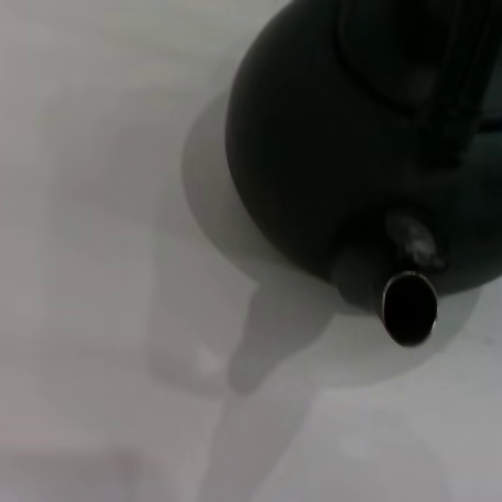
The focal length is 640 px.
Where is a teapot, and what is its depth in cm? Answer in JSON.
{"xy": [398, 130], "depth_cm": 19.6}
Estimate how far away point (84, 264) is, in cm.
25.5
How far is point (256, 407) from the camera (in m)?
0.23
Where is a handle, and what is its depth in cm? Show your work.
Location: (450, 117)
Opposite edges: (441, 71), (487, 86)
Span in pixels = sqrt((487 - 441)^2 + (86 - 71)^2) = 48 px
Actual span: about 1.3 cm
Distance = focal length * actual span / span in pixels = 640 * 1.3 / 48 = 17.3 cm
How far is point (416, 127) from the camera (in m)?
0.20
